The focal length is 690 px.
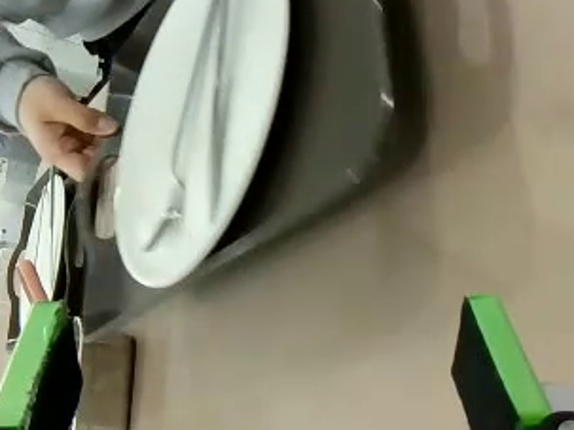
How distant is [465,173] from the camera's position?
31.9 cm

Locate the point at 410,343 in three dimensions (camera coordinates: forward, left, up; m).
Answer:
(0.331, -0.060, -0.064)

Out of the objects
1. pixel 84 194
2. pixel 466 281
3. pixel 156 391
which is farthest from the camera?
pixel 84 194

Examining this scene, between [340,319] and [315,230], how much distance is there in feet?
0.208

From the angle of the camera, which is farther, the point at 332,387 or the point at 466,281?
the point at 332,387

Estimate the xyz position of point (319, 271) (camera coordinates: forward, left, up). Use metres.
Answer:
(0.409, -0.019, -0.034)

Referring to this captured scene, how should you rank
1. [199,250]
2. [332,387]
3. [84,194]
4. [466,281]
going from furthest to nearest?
[84,194] > [199,250] > [332,387] > [466,281]

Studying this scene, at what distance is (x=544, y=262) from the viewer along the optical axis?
27.0 cm

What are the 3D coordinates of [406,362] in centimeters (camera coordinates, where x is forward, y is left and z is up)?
(33.0, -5.8, -7.3)

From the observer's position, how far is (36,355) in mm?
116

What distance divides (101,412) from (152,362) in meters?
0.069

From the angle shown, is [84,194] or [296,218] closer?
[296,218]

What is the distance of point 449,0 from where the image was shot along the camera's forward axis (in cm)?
34.7

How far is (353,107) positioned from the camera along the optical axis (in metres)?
0.365

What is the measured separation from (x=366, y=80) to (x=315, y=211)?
0.079m

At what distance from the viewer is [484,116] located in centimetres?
31.3

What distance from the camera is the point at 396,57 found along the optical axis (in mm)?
380

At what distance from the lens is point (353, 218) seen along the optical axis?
1.277 ft

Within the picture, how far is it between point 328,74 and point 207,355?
23.7cm

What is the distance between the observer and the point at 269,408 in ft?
1.395

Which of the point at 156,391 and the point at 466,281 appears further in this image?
the point at 156,391

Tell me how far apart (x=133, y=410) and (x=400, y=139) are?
394mm

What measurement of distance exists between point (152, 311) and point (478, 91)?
15.58 inches
